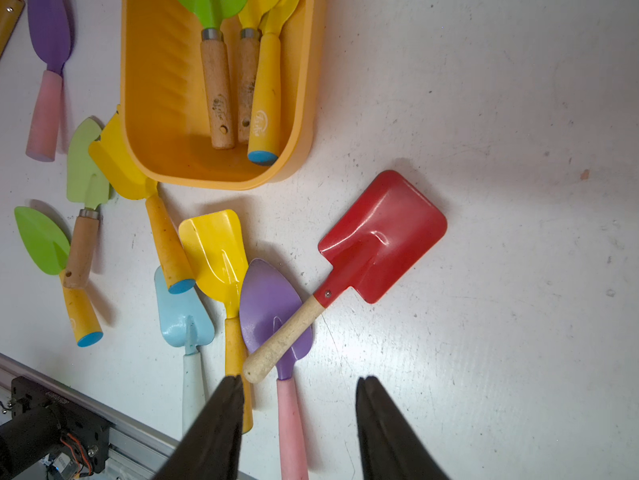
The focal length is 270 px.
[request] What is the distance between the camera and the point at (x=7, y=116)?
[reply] roughly 0.357 metres
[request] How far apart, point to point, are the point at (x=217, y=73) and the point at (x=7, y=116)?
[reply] roughly 0.373 metres
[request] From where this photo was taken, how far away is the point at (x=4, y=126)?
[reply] roughly 0.360 metres
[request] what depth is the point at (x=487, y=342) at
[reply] roughly 0.220 metres
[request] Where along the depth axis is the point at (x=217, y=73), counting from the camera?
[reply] roughly 0.235 metres
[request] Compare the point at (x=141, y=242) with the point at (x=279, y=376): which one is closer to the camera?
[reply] the point at (x=279, y=376)
